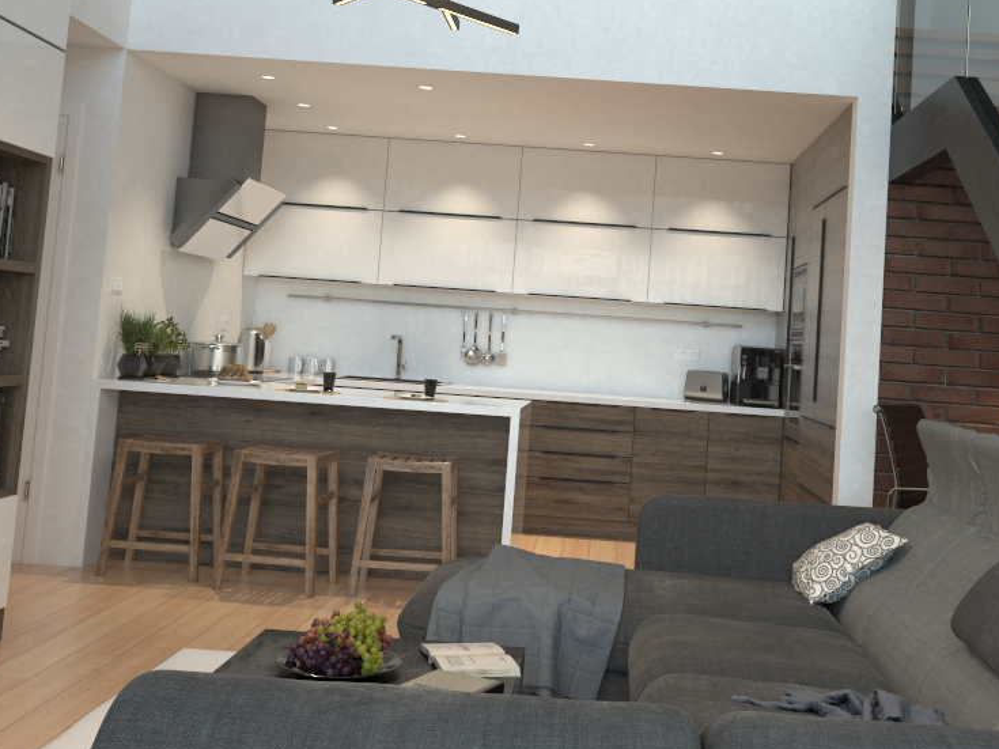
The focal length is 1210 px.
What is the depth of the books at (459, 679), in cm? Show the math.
Endpoints: (411, 679), (503, 690)
Physical size: about 20.9 cm
Apparent size = sqrt((503 - 411)^2 + (690 - 679)^2) = 93 px
Depth = focal length * physical size / apparent size = 1210 * 20.9 / 93 = 271.9 cm
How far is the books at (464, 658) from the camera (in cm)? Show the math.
Endpoints: (428, 660), (515, 660)
Physical size: about 22.0 cm
Apparent size = 515 - 428 = 87 px
Depth = focal length * physical size / apparent size = 1210 * 22.0 / 87 = 306.0 cm
